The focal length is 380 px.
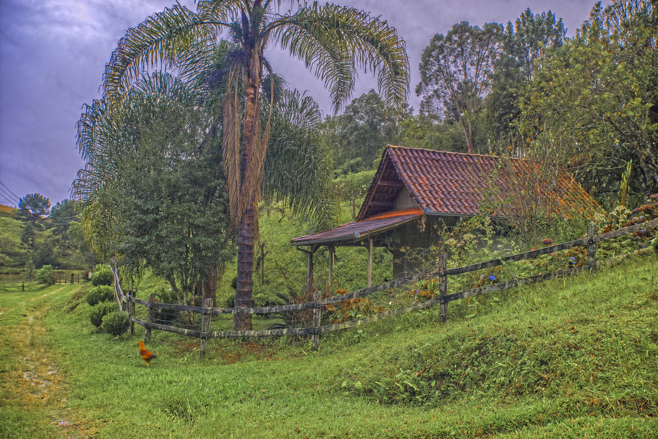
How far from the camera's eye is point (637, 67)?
11289mm

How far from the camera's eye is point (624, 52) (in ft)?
38.4

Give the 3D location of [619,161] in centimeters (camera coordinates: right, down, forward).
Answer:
(908, -182, 1202)

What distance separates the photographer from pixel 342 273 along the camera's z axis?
1747cm

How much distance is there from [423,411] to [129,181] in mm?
9443

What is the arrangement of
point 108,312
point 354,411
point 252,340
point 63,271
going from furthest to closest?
point 63,271, point 108,312, point 252,340, point 354,411

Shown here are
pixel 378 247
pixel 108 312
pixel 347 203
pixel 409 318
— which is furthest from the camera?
pixel 347 203

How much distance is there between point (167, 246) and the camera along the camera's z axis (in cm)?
1049

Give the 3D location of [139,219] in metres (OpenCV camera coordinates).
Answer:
(-5.01, -0.01, 10.20)

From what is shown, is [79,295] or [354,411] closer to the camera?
[354,411]

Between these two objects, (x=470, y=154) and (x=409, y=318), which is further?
(x=470, y=154)

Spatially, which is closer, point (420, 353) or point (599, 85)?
point (420, 353)

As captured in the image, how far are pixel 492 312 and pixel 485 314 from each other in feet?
0.56

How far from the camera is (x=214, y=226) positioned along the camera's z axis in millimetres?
10805

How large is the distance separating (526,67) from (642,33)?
18693 mm

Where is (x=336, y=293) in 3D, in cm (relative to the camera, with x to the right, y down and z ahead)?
(17, 170, 888)

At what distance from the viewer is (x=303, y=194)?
475 inches

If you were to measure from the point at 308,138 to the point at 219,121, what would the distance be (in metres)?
2.77

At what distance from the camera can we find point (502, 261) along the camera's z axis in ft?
22.0

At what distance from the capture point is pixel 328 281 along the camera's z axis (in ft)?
42.1

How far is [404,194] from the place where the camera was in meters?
12.6

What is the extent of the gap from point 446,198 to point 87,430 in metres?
8.96

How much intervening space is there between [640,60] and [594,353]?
11.1 m
